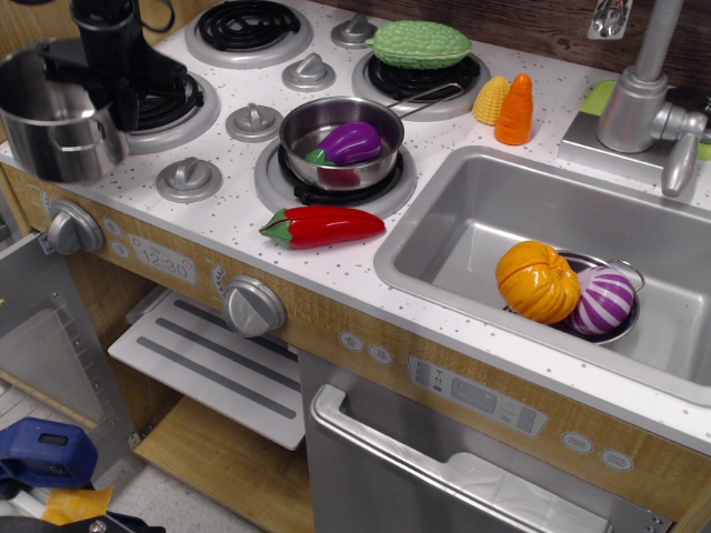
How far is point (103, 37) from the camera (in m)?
0.45
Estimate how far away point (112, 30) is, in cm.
43.4
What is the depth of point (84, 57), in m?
0.48
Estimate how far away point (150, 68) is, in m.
0.48
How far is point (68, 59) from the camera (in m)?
0.47
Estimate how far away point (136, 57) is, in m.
0.48
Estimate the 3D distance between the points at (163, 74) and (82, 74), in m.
0.06
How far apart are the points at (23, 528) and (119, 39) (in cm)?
31.4
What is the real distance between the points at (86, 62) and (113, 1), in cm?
7.0
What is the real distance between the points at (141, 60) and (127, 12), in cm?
4.5
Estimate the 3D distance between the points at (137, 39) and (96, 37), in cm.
3.6
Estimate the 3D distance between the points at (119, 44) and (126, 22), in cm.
2.0
